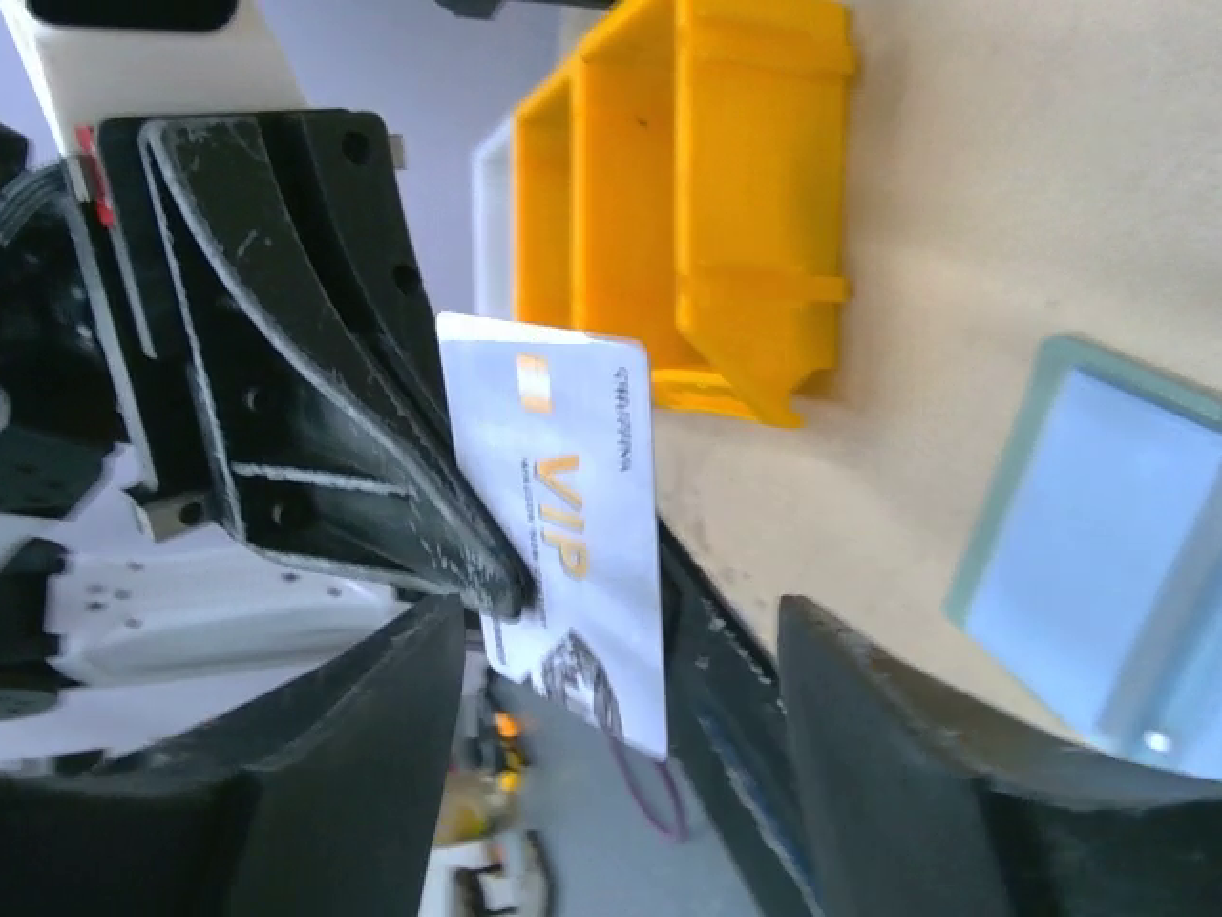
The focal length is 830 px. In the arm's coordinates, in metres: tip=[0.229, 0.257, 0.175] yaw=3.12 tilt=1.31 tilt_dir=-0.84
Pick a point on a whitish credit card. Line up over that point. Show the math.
Whitish credit card: pixel (562, 516)
Where the gripper would land: (1204, 566)
Gap right in the picture ≈ -0.015 m
Gap up in the picture ≈ 0.017 m
Picture right, in the arm's axes = (cos(yaw), sin(yaw)) = (cos(3.12), sin(3.12)) = (-1.000, 0.022)
Picture up, in the arm's axes = (-sin(yaw), cos(yaw)) = (-0.022, -1.000)
Move = gap right * picture right + gap up * picture up = -0.015 * (-1.000, 0.022) + 0.017 * (-0.022, -1.000) = (0.015, -0.017) m
Target = tip + move = (0.229, 0.257) + (0.015, -0.017) = (0.244, 0.240) m
Length of the move = sqrt(0.015^2 + (-0.017)^2) = 0.023 m
Lined up to begin with (within 0.02 m)? 0.023 >= 0.02, so no
